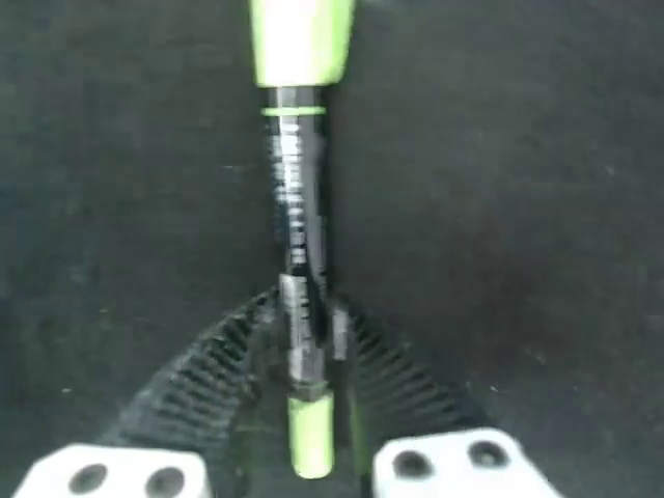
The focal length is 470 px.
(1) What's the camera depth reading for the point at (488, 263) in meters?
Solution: The camera is 0.12m from the point at (488, 263).
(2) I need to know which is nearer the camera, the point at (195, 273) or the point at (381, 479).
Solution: The point at (381, 479), I think.
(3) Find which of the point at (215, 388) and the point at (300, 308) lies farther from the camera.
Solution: The point at (300, 308) is further.
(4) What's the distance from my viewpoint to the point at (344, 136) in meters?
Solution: Roughly 0.11m.
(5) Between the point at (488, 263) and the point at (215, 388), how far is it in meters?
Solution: Straight line: 0.07m.
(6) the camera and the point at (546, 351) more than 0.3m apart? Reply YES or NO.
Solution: NO
